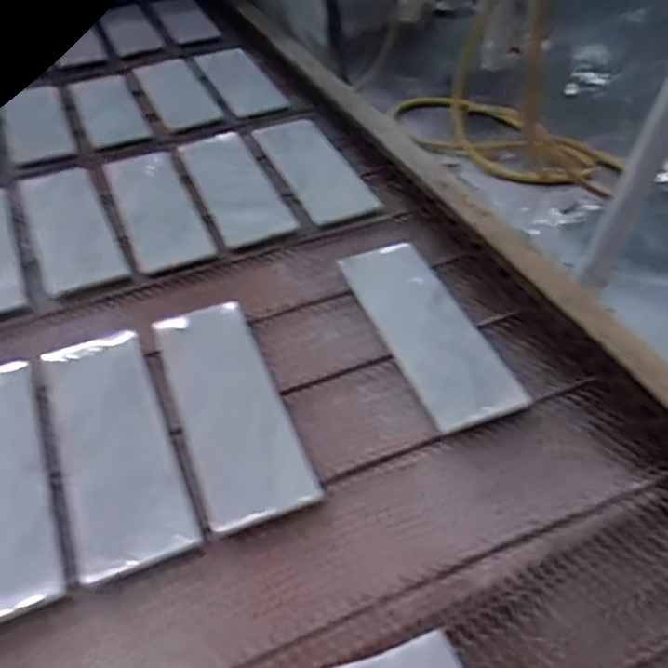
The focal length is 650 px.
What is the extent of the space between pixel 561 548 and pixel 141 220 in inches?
30.12

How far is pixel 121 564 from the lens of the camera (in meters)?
0.591

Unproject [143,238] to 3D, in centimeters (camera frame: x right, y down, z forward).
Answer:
(-28.9, -14.5, 99.6)

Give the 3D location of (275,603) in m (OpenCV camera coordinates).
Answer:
(-0.051, 0.236, 0.573)

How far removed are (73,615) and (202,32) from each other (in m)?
1.601

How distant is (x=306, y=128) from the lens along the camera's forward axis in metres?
1.241

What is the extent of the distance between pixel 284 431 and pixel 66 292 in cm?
41.0

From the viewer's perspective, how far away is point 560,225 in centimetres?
270.6

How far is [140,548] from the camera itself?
23.66 inches

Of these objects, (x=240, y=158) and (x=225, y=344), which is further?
(x=240, y=158)

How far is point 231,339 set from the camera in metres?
0.792

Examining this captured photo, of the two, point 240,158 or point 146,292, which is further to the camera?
point 240,158

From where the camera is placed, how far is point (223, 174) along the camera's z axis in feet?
3.718

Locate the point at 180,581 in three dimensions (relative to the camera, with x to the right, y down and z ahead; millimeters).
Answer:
(-138, 221, 585)

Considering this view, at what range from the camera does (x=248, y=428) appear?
693mm

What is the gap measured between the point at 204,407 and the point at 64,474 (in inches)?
6.09

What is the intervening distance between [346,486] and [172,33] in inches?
59.71

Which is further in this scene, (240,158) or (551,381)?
(240,158)

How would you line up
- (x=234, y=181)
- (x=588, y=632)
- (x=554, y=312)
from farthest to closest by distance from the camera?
(x=234, y=181), (x=554, y=312), (x=588, y=632)

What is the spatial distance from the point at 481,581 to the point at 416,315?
0.348 metres

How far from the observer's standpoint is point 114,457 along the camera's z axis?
663 mm

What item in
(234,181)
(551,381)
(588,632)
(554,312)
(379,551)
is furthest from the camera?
(234,181)

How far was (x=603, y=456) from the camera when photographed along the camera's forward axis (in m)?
0.687
